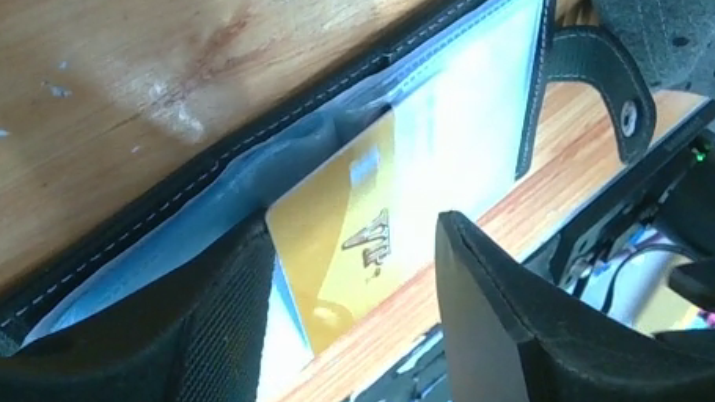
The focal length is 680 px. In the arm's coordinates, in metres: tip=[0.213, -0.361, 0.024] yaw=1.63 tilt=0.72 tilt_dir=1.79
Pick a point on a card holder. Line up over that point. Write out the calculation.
Card holder: at (258, 162)
Where the gripper would land: (323, 191)
Gap right in the picture ≈ -0.014 m
Gap up in the picture ≈ 0.017 m
Picture right, in the arm's axes = (cos(yaw), sin(yaw)) = (cos(1.63), sin(1.63)) = (-0.059, 0.998)
Picture up, in the arm's axes = (-sin(yaw), cos(yaw)) = (-0.998, -0.059)
Move = gap right × picture right + gap up × picture up = -0.014 × (-0.059, 0.998) + 0.017 × (-0.998, -0.059) = (-0.016, -0.015) m
New position = tip + move = (0.213, -0.361) + (-0.016, -0.015) = (0.197, -0.376) m
Length of the move = √((-0.016)² + (-0.015)²) = 0.022 m
Lined up before the move (within 0.02 m)? 0.022 ≥ 0.02, so no
